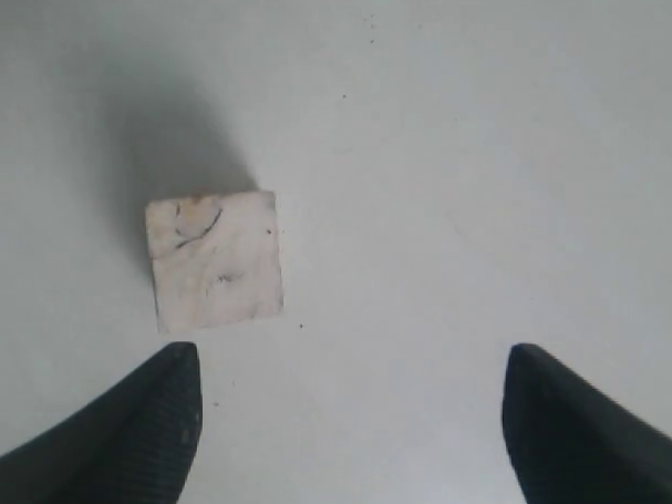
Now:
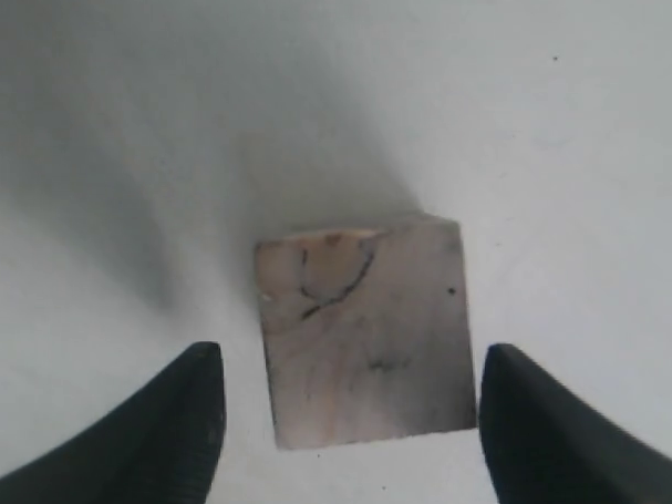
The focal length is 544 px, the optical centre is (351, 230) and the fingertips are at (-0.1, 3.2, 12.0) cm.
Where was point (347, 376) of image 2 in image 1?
[204, 284]
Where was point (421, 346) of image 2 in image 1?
[250, 265]
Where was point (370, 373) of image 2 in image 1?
[219, 282]
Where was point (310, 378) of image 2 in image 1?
[181, 286]
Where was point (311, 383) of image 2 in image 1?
[181, 289]
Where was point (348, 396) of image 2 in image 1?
[205, 296]
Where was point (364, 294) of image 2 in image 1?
[216, 233]
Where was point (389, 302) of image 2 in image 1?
[231, 238]
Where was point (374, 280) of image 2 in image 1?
[222, 225]
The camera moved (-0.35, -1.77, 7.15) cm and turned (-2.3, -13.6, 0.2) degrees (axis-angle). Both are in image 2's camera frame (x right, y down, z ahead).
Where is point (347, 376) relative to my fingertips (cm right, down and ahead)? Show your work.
In image 1: (204, 284)
Lens distortion: small
Corrected for the turn = (204, 284) rotated by (2.3, 13.6, -0.2) degrees = (337, 261)
Shift in y = 261 - 376 = -115 px
Pixels from centre = 261 - 230 = 31 px
Depth = (focal length × move down - pixels from centre × move ahead) / shift = (544 × (-1.77) - 31 × 7.15) / (-115) = (-962.88 - 221.65) / (-115) = -1184.53 / (-115) = 10.3 cm
Right of the camera = (x - centre x) × depth / focal length = (347 - 351) × 10.3 / 544 = -0.1 cm
Down from the camera = (y - centre y) × depth / focal length = (376 - 230) × 10.3 / 544 = 2.8 cm
Offset = (right, down, depth) - fingertips = (-0.1, 2.8, 10.3) - (-0.1, 3.2, 12.0) = (0.0, -0.4, -1.7) cm
Would the fingertips close on that exact spot? maybe
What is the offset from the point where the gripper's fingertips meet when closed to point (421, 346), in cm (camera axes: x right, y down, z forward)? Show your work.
In image 1: (250, 265)
Lens distortion: small
Corrected for the turn = (250, 265) rotated by (2.3, 13.6, -0.2) degrees = (380, 243)
Shift in y = 243 - 346 = -103 px
Pixels from centre = 243 - 230 = 13 px
Depth = (focal length × move down - pixels from centre × move ahead) / shift = (544 × (-1.77) - 13 × 7.15) / (-103) = (-962.88 - 92.95) / (-103) = -1055.83 / (-103) = 10.3 cm
Right of the camera = (x - centre x) × depth / focal length = (421 - 351) × 10.3 / 544 = 1.3 cm
Down from the camera = (y - centre y) × depth / focal length = (346 - 230) × 10.3 / 544 = 2.2 cm
Offset = (right, down, depth) - fingertips = (1.3, 2.2, 10.3) - (-0.1, 3.2, 12.0) = (1.4, -1.0, -1.7) cm
Would the fingertips close on that exact spot? maybe
